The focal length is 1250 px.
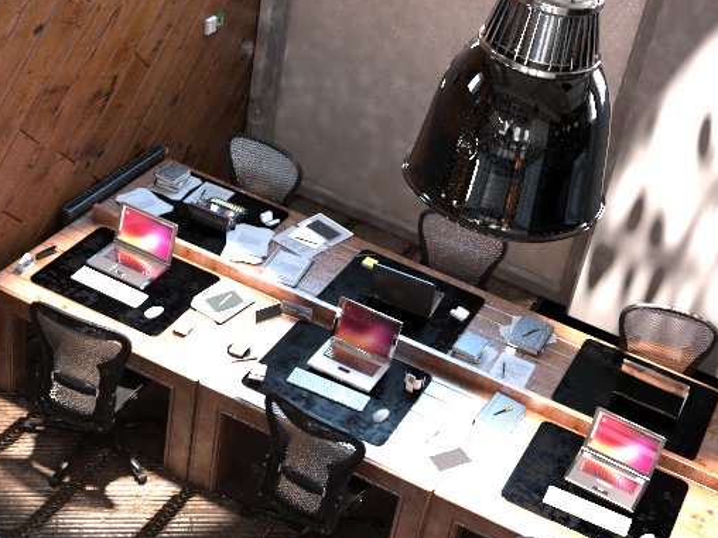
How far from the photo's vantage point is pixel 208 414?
22.1 feet

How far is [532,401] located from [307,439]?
1356 millimetres

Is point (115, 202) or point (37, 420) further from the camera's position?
point (115, 202)

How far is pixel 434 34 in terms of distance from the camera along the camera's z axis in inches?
334

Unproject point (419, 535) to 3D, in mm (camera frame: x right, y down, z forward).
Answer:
(309, 1365, 6436)

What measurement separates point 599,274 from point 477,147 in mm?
6051

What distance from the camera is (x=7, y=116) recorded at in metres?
6.79

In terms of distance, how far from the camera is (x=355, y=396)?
668 cm

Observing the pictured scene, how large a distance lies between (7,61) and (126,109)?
1.32 metres

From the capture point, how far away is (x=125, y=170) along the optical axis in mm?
8014

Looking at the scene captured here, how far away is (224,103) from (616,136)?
282 centimetres

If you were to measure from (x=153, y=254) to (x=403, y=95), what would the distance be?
239cm

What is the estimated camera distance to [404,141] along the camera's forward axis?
901 cm

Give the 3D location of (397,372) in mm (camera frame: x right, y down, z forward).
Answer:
(216, 568, 6922)

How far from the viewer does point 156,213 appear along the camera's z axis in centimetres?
778

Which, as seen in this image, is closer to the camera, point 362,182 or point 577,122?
point 577,122

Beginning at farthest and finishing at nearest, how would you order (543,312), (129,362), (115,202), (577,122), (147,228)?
(543,312)
(115,202)
(147,228)
(129,362)
(577,122)

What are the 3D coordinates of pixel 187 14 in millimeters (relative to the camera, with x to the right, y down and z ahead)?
(-1095, -1628, 8062)

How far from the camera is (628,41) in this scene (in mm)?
7874

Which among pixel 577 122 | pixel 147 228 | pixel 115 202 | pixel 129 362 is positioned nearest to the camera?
pixel 577 122

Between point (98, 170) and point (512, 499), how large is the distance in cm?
335

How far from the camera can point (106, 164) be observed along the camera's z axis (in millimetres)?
7906
